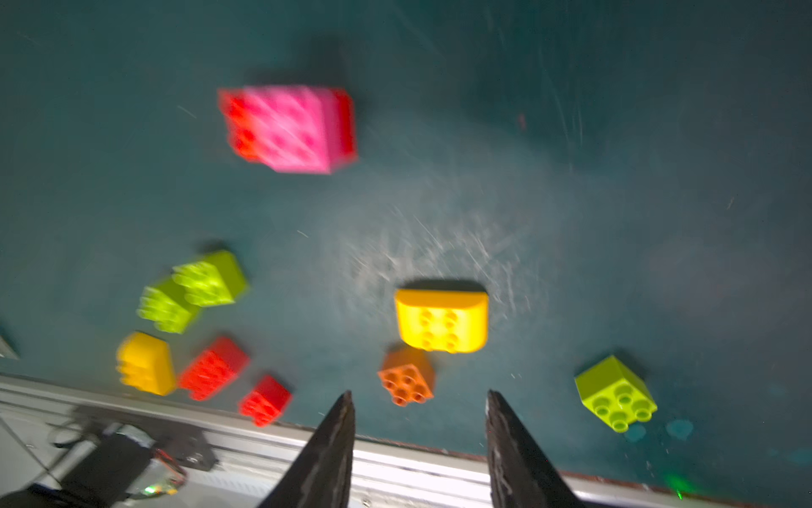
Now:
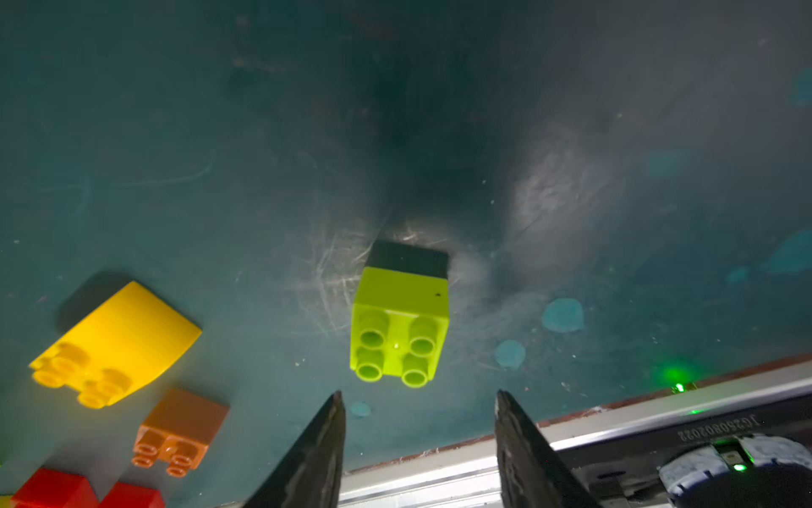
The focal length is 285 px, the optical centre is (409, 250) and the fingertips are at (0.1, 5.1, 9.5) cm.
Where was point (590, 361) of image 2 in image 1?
[672, 457]
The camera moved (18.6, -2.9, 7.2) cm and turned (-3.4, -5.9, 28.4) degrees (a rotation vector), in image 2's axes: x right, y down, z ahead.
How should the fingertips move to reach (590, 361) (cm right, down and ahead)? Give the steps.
Same point in image 1: (672, 457)
Lens distortion: small
Without the rotation = (672, 457) rotated by (3.4, 5.9, -28.4) degrees = (796, 288)
Parallax in x = 796 - 590 = 206 px
Pixels from centre = 796 - 409 = 387 px
Depth = (focal length * move right - pixels from centre * move ahead) / parallax = (285 * 18.6 - 387 * 7.2) / 206 = (5301 - 2786.4) / 206 = 2514.6 / 206 = 12.2 cm
Right of the camera ~ 7.7 cm
Down from the camera ~ 4.4 cm
Offset = (right, down, depth) - fingertips = (7.7, 4.4, 12.2) - (0.1, 5.1, 9.5) = (7.6, -0.7, 2.7) cm
Between the fingers? no
